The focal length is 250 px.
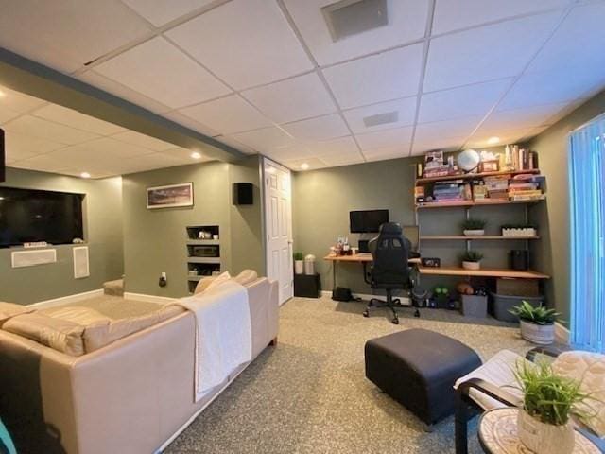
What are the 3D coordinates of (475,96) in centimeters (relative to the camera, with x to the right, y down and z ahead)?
(150, -113, 219)

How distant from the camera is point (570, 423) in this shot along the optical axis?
33.4 inches

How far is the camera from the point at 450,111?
2.49 m

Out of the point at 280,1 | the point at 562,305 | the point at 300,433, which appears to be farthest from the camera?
the point at 562,305

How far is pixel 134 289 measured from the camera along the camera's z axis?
486 cm

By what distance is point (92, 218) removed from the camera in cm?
527

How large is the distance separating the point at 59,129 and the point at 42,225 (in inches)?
118

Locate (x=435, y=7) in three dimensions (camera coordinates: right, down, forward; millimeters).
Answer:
(661, -1094, 1265)

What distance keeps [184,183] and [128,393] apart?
3769mm

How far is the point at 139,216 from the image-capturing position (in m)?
4.81

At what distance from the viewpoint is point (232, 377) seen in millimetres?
2139

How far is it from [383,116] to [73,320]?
364 centimetres

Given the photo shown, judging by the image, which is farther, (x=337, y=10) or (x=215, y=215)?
(x=215, y=215)

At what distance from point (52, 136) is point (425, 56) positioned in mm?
3826

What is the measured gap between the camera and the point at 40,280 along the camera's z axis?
14.3 feet

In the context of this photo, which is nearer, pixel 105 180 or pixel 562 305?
pixel 562 305

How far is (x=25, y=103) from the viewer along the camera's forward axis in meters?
2.12

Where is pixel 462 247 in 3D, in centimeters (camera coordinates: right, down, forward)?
(247, 31, 391)

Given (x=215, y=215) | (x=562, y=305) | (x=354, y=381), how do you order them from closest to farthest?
(x=354, y=381) < (x=562, y=305) < (x=215, y=215)

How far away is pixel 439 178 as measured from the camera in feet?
12.3

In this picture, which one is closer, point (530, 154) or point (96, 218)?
point (530, 154)

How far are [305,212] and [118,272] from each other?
14.4 ft

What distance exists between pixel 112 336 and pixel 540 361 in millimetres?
1941
